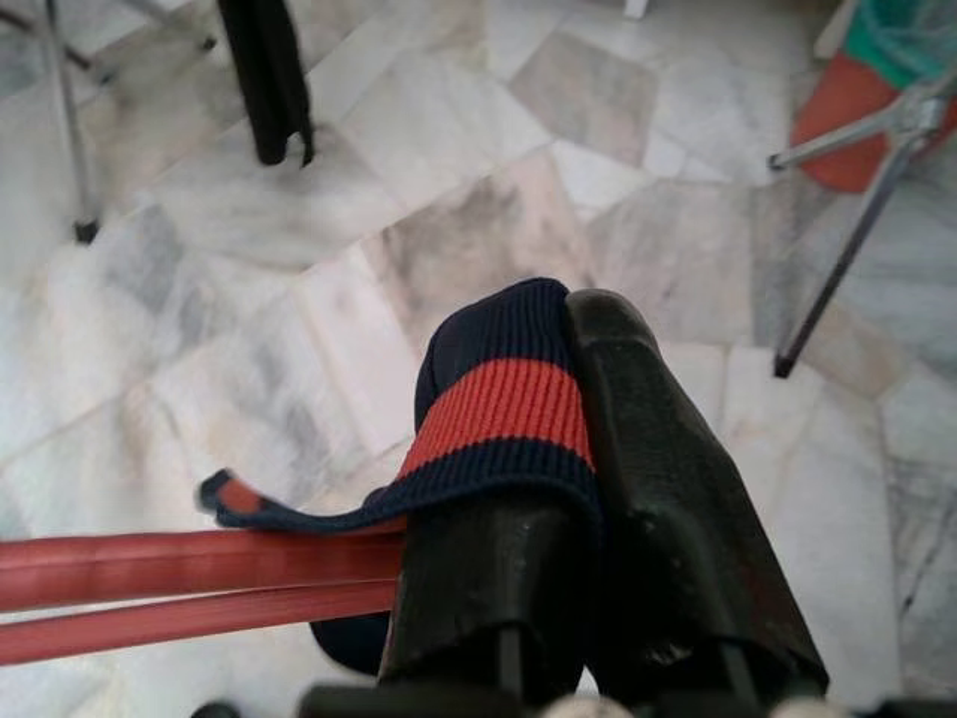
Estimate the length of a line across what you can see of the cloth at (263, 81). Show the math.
Real size ≈ 7.7 cm
Endpoints: (241, 88), (300, 72)
Apparent size = √((300 − 241)² + (88 − 72)²) = 61 px
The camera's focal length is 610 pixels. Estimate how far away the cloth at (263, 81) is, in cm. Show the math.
Depth = focal length × real size / apparent size = 610 × 7.7 / 61 = 77.0 cm
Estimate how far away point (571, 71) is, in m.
1.149
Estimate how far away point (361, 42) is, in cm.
113.9
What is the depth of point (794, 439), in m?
0.874
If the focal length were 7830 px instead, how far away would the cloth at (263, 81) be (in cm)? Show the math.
Depth = focal length × real size / apparent size = 7830 × 7.7 / 61 = 988.4 cm
